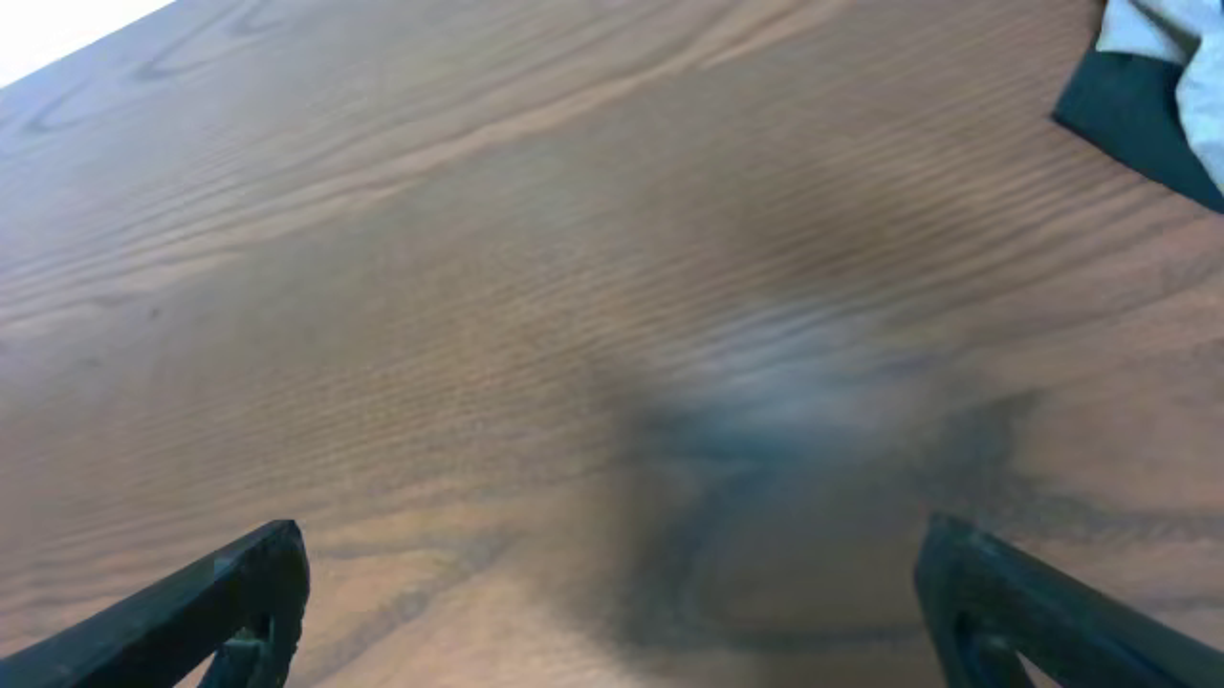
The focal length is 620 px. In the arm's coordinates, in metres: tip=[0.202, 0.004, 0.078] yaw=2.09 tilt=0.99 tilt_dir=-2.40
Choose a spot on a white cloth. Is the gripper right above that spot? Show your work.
White cloth: at (1171, 37)
Going straight down, the gripper lands at: (713, 627)
Gap right in the image ≈ 0.161 m
Gap up in the image ≈ 0.165 m
Image right, in the arm's axes = (cos(yaw), sin(yaw)) = (cos(2.09), sin(2.09)) = (-0.496, 0.868)
Image up, in the arm's axes = (-sin(yaw), cos(yaw)) = (-0.868, -0.496)
Move = gap right · image right + gap up · image up = 0.161 · (-0.496, 0.868) + 0.165 · (-0.868, -0.496) = (-0.223, 0.058) m
New position = tip + move = (0.202, 0.004) + (-0.223, 0.058) = (-0.021, 0.062) m
Distance to move = √((-0.223)² + 0.058²) = 0.230 m
Lined up (within 0.02 m)? 0.230 ≥ 0.02, so no
